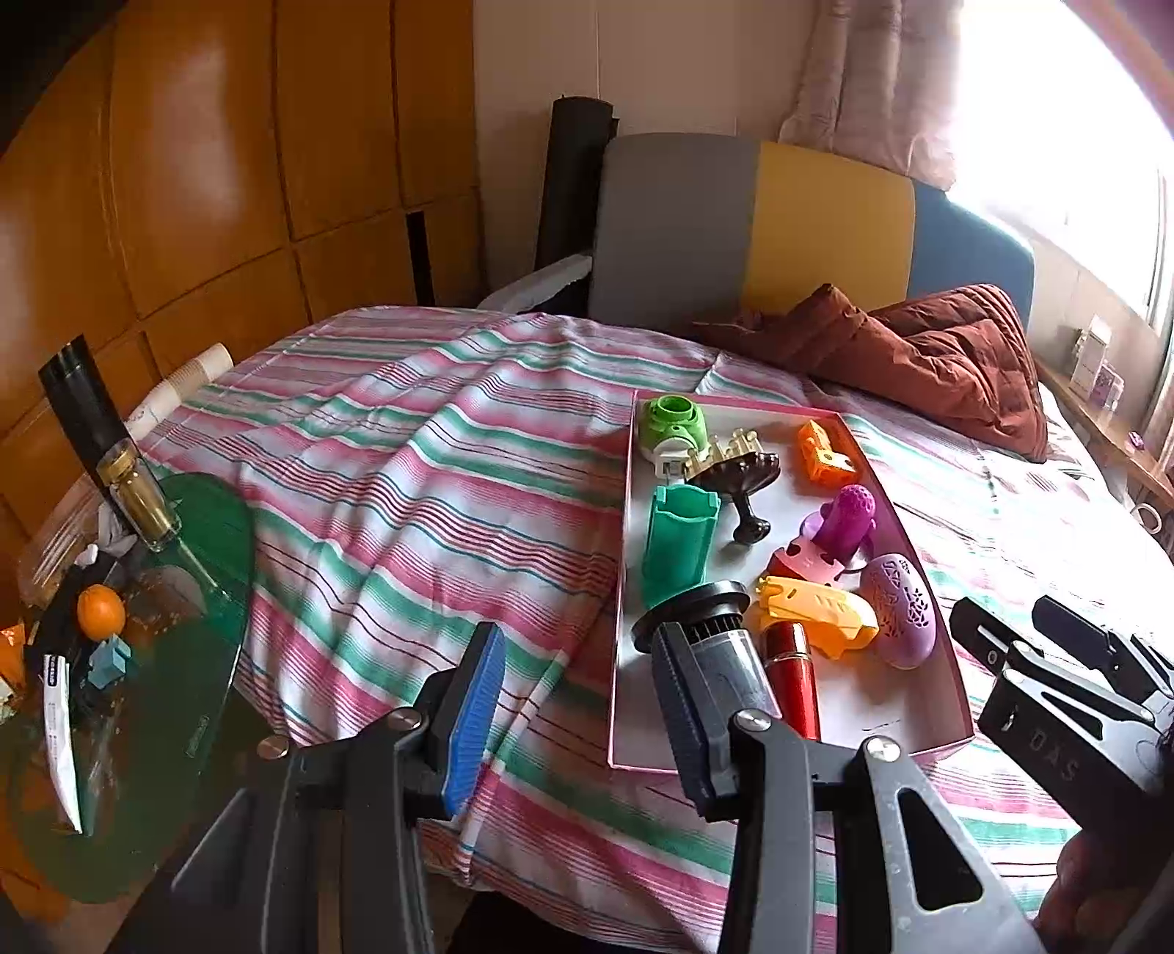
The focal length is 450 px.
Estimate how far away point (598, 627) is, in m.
0.23
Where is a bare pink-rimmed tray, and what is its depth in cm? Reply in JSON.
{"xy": [919, 707], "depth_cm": 17.8}
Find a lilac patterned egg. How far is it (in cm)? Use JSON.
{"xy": [890, 584], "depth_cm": 21.0}
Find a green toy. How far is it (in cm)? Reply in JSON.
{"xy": [682, 518], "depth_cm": 21.4}
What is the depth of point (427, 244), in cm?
106.2
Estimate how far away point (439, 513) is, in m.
0.30
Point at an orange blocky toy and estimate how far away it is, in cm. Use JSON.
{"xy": [829, 468], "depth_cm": 30.3}
